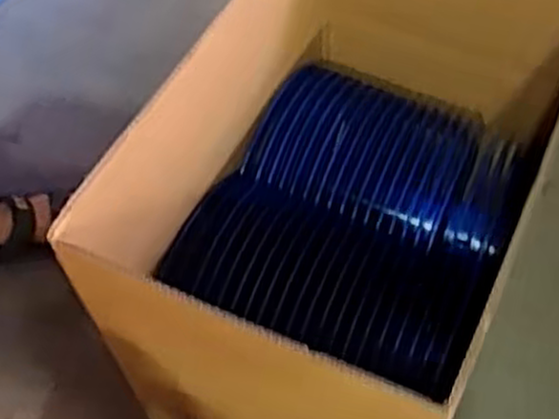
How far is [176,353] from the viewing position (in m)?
0.718

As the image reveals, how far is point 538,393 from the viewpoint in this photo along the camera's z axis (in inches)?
42.17

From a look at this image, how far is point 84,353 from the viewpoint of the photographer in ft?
3.747

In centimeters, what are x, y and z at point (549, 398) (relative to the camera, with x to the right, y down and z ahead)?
(39.6, 27.5, 106.5)

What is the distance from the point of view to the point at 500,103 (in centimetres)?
100.2

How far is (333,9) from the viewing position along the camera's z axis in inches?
41.58

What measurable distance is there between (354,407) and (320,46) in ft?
2.116

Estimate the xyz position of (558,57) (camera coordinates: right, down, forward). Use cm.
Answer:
(35.1, -19.1, 91.0)

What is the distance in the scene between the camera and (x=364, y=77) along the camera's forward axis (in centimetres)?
109.4

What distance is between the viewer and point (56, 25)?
159.7 cm

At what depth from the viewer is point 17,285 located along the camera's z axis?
1.174 metres

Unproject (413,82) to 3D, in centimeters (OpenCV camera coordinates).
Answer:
(19.4, -18.3, 105.9)

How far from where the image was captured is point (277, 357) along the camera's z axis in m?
0.597

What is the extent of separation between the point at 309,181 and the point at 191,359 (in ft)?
1.138
